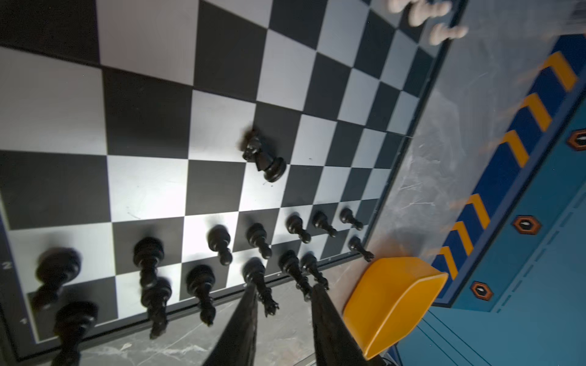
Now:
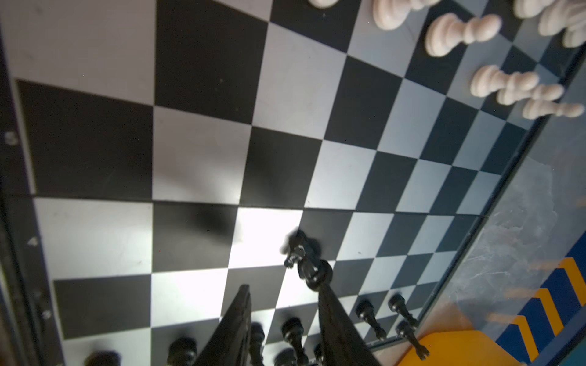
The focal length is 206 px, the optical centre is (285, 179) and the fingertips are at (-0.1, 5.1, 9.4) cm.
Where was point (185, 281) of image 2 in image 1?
[144, 170]
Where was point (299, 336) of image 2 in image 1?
[263, 239]
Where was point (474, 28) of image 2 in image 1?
out of view
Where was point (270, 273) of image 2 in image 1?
[230, 170]
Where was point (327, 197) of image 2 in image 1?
[277, 94]
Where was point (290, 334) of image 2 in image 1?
[254, 237]
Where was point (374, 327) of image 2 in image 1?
[328, 229]
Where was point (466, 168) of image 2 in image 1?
[391, 85]
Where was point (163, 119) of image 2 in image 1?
out of view
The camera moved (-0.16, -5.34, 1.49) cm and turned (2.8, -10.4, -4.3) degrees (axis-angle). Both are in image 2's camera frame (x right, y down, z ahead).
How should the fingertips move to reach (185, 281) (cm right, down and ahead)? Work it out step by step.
Match in image 1: (144, 170)
Lens distortion: small
Corrected for the turn = (144, 170) rotated by (-2.8, 10.4, 4.3) degrees = (194, 172)
Shift in y = 172 − 281 = -109 px
Pixels from centre = 172 − 179 = -7 px
Depth = (focal length × move down − pixels from centre × move ahead) / shift = (206 × (-5.34) − (-7) × 1.49) / (-109) = (-1100.04 − (-10.43)) / (-109) = -1089.61 / (-109) = 10.0 cm
Right of the camera ≈ -4.9 cm
Down from the camera ≈ 4.6 cm
From the fingertips = (right, down, depth) − fingertips = (-4.9, 4.6, 10.0) − (-0.1, 5.1, 9.4) = (-4.8, -0.5, 0.6) cm
Between the fingers? maybe
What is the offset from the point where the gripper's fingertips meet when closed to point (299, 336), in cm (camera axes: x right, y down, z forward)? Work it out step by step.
Match in image 1: (263, 239)
Lens distortion: small
Corrected for the turn = (263, 239) rotated by (-2.8, 10.4, 4.3) degrees = (296, 249)
Shift in y = 249 − 336 = -87 px
Pixels from centre = 249 − 179 = 70 px
Depth = (focal length × move down − pixels from centre × move ahead) / shift = (206 × (-5.34) − 70 × 1.49) / (-87) = (-1100.04 − 104.3) / (-87) = -1204.34 / (-87) = 13.8 cm
Right of the camera ≈ 1.0 cm
Down from the camera ≈ 9.9 cm
From the fingertips = (right, down, depth) − fingertips = (1.0, 9.9, 13.8) − (-0.1, 5.1, 9.4) = (1.1, 4.8, 4.4) cm
Between the fingers? no
